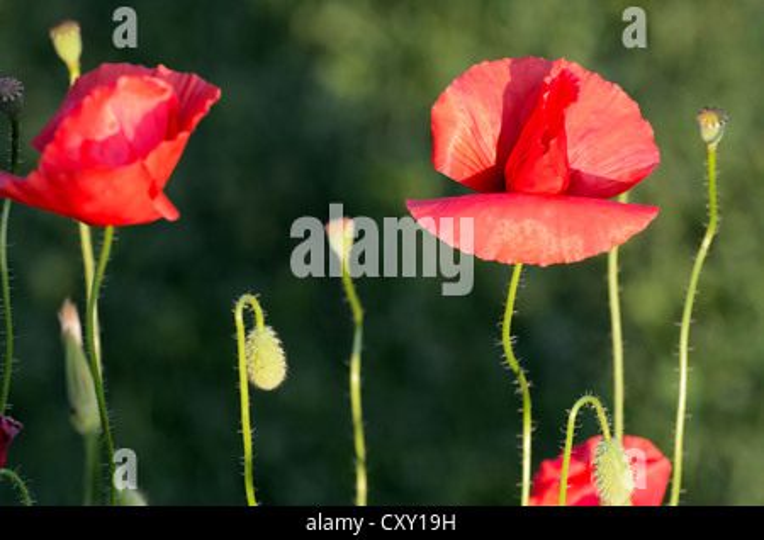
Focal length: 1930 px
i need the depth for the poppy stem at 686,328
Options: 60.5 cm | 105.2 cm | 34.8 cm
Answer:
60.5 cm
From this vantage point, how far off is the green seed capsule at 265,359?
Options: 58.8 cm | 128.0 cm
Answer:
58.8 cm
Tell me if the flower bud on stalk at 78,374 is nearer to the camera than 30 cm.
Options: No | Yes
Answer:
No
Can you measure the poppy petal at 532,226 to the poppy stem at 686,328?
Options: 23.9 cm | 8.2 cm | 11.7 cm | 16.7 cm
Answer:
8.2 cm
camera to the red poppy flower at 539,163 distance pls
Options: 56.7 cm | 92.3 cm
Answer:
56.7 cm
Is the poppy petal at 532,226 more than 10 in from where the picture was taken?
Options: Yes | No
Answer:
Yes
